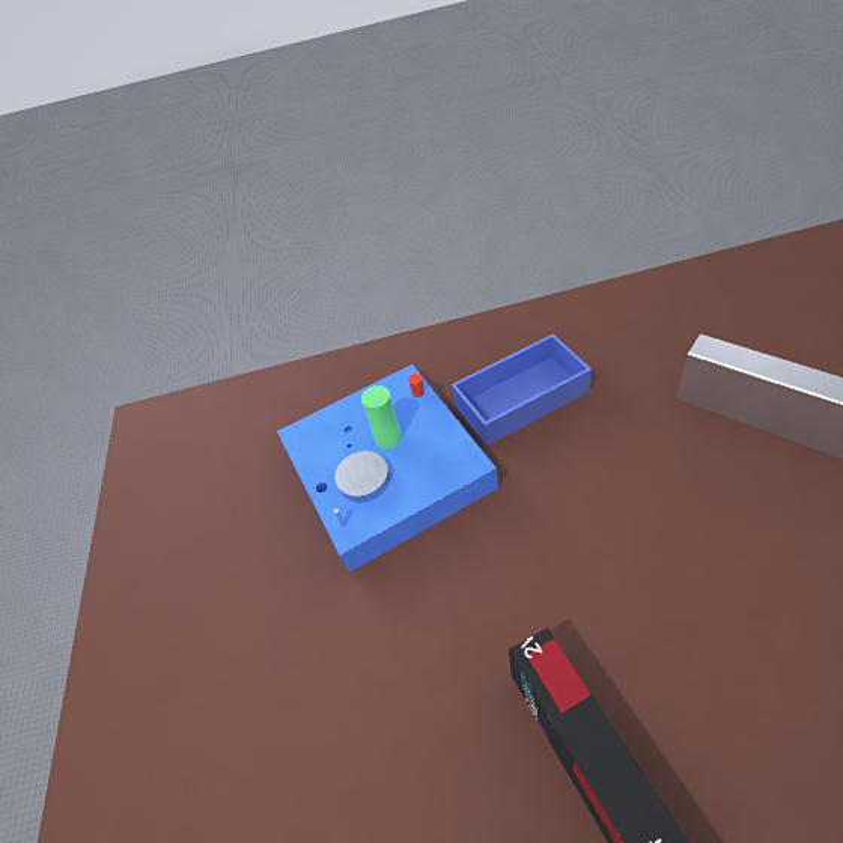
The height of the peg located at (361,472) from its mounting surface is 12 millimetres.
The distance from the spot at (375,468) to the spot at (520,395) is 183 millimetres.
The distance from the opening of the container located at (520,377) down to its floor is 30 millimetres.
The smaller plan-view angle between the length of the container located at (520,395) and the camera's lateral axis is 28 deg.
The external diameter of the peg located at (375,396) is 26 millimetres.
